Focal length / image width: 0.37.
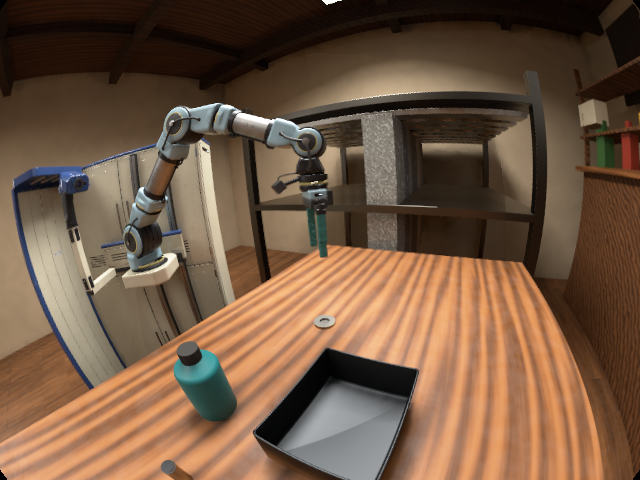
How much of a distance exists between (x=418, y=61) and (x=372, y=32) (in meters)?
0.758

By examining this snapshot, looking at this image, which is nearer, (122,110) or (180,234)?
(180,234)

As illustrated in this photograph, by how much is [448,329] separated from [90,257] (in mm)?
1412

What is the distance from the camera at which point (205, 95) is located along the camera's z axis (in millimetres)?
3302

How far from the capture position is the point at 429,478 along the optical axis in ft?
0.639

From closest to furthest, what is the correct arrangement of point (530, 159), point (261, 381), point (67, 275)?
point (261, 381) → point (67, 275) → point (530, 159)

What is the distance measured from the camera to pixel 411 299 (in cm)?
70.4

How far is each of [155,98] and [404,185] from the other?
3.694m

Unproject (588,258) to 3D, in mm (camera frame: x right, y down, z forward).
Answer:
(2474, 170, 1161)

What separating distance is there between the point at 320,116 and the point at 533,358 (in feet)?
4.669

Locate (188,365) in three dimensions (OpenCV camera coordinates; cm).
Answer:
(-21.2, 20.2, 30.5)

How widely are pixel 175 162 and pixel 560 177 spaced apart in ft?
11.158

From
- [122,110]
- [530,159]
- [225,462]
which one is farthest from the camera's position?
[122,110]

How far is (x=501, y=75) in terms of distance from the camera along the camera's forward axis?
1675 millimetres

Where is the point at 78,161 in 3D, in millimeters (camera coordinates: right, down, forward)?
(-3021, -982, 1743)

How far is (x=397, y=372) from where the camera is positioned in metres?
0.354

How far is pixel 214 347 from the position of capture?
0.541 meters

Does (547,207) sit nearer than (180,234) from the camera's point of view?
No

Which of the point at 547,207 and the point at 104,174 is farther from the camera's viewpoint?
the point at 547,207

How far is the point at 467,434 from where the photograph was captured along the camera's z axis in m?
0.249

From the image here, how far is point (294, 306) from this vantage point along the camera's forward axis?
0.733 meters

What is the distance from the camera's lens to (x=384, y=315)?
0.642 meters

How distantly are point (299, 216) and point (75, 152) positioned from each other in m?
3.427
